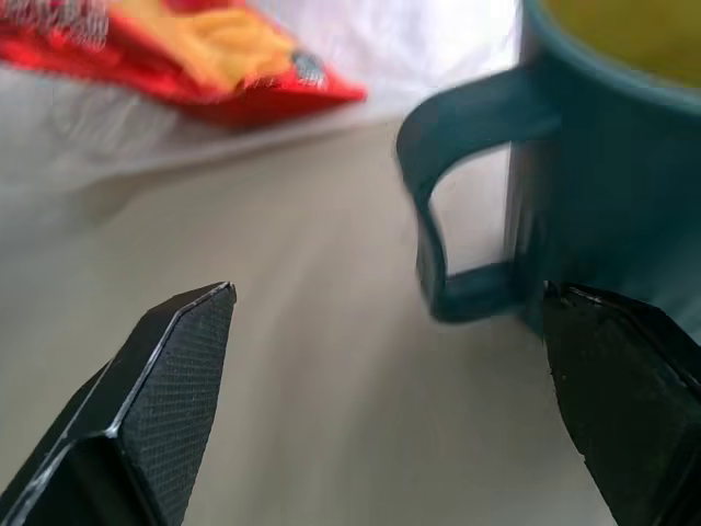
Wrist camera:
**Work out how far pixel 367,382 is from the camera's viewpoint. Report lengths in millimetres. Leave out the unit.**
126

**I want to know how far pixel 597,445 is from the camera. Report lengths in millimetres. Leave out the unit.**
74

**How far away does pixel 633,381 sit from the point where this was shot (millimetres)? Leave out the unit.**
66

**Measured from the camera, is pixel 292,483 farther than pixel 320,277?**
No

**Pixel 85,109 or pixel 696,454, farther from camera?**
pixel 85,109

**How far is pixel 696,454 to pixel 597,445 (millimetres)? Leave out the unit.**
19

**Pixel 320,277 and pixel 85,109: distance (millimetres)? Leave out the unit.**
210

